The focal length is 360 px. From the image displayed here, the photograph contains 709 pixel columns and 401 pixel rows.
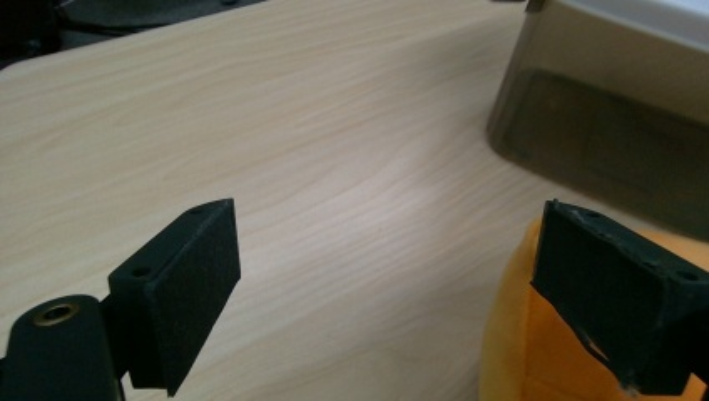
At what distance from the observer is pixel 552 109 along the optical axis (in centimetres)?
22.9

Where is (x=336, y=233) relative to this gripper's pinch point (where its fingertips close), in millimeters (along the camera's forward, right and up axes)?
(116, -21, -13)

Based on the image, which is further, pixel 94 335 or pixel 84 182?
pixel 84 182

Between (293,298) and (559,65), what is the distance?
203 millimetres

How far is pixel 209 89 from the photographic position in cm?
30.0

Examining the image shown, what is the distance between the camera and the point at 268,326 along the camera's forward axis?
19.8 cm

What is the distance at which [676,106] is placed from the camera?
0.193 metres

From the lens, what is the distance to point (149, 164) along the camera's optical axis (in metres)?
0.255

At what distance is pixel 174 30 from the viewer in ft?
1.124

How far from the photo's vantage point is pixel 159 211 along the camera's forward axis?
0.768ft

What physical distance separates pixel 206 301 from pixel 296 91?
25.3 cm

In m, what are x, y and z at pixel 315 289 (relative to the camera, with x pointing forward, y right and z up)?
(0.210, -0.023, -0.051)

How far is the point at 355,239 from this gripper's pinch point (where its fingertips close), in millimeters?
116

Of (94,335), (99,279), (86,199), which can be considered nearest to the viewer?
(94,335)

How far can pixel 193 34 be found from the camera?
341 millimetres

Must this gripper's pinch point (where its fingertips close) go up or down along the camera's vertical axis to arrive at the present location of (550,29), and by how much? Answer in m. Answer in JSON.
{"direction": "up", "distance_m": 0.101}

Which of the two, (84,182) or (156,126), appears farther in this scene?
(156,126)

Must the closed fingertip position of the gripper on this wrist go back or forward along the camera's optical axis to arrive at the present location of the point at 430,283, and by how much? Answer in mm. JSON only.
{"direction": "forward", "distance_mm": 101}

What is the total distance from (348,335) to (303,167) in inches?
4.64

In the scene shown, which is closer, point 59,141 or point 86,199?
point 86,199

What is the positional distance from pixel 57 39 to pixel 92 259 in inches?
62.13

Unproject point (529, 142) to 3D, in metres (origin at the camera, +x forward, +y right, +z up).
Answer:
(0.255, 0.123, 0.041)

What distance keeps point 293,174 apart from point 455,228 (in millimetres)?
115

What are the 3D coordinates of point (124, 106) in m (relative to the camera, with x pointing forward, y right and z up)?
(0.286, -0.183, 0.075)

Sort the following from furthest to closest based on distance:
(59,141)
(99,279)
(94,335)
(59,141)
(99,279)
(94,335)

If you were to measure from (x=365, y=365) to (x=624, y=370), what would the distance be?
0.141 metres

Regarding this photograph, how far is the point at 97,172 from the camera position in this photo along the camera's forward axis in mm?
250
